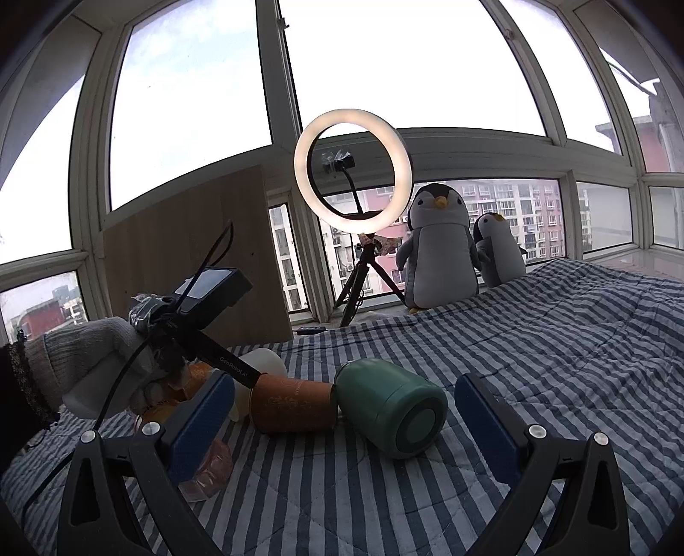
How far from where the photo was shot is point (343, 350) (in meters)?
0.46

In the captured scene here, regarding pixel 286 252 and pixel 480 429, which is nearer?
pixel 480 429

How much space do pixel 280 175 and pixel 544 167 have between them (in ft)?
2.62

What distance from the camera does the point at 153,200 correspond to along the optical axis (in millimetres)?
554

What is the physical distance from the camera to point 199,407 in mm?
77

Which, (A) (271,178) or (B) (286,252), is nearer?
(A) (271,178)

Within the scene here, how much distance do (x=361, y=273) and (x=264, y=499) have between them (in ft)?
1.49

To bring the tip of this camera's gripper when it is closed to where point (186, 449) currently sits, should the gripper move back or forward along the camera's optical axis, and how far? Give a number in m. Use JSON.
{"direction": "back", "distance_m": 0.066}

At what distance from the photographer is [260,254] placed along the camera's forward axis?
0.55 metres

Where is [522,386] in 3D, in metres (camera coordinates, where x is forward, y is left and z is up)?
(0.244, -0.210, -0.105)

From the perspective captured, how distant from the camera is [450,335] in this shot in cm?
41.9

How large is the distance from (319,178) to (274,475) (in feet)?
1.79

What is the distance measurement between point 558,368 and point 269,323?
21.43 inches

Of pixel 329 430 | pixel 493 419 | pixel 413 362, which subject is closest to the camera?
pixel 493 419

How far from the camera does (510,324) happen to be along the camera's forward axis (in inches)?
15.74

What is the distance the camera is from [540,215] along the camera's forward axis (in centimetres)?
67.6

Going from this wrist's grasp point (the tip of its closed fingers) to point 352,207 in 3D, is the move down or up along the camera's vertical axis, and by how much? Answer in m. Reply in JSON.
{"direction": "up", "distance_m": 0.234}

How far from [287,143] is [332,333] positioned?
0.46m

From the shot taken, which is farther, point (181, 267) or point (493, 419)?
point (181, 267)

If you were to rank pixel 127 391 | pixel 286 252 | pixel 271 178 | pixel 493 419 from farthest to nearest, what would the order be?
pixel 286 252 → pixel 271 178 → pixel 127 391 → pixel 493 419

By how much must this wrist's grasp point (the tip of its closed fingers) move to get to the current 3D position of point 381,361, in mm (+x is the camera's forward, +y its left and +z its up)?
(136, -39, -30)

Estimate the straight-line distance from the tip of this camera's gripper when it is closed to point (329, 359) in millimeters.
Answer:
314

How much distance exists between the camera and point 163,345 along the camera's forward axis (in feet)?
0.61

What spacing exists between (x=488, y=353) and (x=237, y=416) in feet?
1.15

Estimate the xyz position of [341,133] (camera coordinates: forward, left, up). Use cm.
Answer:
(53.5, 0.5, 38.5)

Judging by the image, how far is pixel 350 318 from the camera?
0.55 metres

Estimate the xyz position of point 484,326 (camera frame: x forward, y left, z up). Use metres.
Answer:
(0.414, -0.248, -0.052)
